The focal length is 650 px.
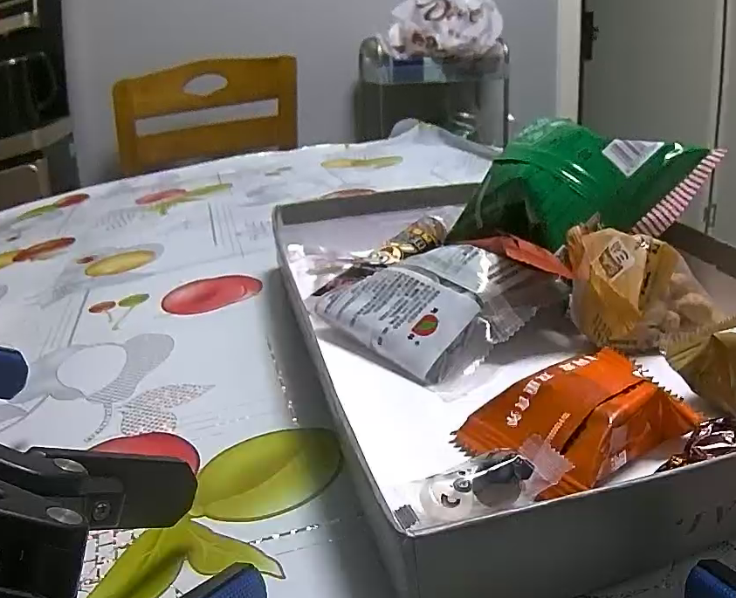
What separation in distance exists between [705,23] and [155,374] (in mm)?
2571

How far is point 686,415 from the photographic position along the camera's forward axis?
0.180 m

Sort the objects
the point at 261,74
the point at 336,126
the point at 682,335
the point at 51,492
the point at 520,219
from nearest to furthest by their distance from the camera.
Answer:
the point at 51,492, the point at 682,335, the point at 520,219, the point at 261,74, the point at 336,126

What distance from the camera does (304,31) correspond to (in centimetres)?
155.8

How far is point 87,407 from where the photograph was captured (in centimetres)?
26.2

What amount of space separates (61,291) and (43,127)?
3.683 ft

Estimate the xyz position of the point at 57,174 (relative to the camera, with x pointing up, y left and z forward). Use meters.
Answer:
(0.295, 0.686, 1.302)

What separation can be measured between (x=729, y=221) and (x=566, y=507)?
8.412 feet

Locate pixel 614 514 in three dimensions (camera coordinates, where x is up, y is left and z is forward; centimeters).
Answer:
(-4.5, -5.2, 12.6)

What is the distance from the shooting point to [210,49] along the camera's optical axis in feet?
4.987

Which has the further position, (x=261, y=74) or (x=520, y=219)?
(x=261, y=74)

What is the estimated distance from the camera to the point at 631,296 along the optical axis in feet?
0.750

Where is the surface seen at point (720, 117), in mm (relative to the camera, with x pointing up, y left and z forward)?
(765, -1321, 2205)

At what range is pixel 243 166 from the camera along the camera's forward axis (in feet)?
2.513

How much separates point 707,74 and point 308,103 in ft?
5.244

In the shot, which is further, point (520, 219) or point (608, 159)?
point (520, 219)

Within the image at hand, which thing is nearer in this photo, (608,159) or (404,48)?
(608,159)

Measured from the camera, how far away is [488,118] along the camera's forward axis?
5.305ft

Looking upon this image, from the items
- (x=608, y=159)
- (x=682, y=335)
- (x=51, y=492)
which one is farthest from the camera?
(x=608, y=159)

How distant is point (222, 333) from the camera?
31.7 cm

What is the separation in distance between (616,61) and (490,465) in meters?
2.903

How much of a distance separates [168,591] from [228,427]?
8.2 cm

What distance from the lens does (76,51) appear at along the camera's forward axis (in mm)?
1432
